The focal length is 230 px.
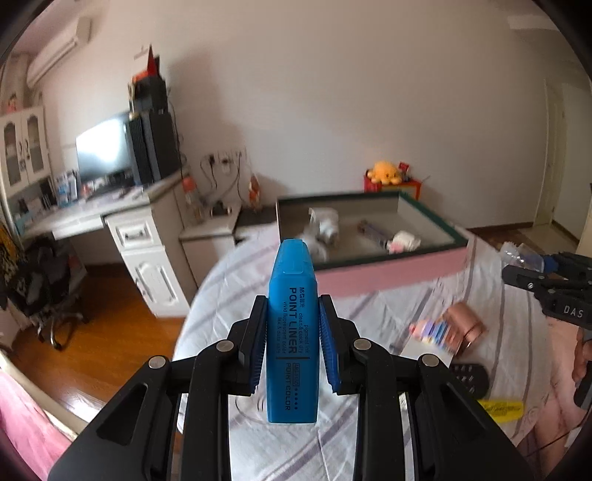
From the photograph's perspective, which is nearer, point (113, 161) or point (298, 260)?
point (298, 260)

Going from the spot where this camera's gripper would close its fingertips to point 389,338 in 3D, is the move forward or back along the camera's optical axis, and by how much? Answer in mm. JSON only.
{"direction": "forward", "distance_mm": 83}

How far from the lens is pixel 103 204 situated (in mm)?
818

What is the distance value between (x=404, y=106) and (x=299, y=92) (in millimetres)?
681

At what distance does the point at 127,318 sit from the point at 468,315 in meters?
1.580

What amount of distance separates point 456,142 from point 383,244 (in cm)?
158.6

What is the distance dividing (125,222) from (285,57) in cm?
119.5

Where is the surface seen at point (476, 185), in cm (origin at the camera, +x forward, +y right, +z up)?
(140.9, 158.6, 48.8)

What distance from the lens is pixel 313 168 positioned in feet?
4.305

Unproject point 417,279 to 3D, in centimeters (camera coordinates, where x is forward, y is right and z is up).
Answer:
(27.7, 17.6, -4.9)

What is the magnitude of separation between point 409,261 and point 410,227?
184 millimetres

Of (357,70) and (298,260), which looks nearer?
(298,260)

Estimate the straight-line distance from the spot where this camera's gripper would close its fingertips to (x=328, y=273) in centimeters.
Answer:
13.2

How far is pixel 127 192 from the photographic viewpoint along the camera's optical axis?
34.80 inches

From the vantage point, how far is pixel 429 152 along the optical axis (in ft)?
4.200

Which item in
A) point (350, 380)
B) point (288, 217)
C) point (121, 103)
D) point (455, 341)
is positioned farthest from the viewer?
point (121, 103)

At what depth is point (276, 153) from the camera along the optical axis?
1.249 meters

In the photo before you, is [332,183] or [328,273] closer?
[328,273]

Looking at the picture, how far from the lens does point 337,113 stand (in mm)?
1151

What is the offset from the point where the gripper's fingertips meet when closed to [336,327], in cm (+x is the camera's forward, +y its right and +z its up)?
(-4.6, 1.8, 0.1)

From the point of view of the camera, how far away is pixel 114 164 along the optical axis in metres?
1.012

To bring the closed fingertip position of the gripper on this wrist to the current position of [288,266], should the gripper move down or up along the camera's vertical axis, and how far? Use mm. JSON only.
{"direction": "up", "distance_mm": 23}

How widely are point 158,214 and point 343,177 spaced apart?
3.467 ft

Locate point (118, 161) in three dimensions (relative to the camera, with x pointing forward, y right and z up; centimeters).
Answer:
(101.0, -102.4, 48.9)

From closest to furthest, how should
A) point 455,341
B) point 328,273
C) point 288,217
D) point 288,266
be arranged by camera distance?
point 288,266, point 455,341, point 328,273, point 288,217

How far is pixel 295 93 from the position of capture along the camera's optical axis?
1083 millimetres

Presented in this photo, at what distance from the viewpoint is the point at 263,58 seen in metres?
0.962
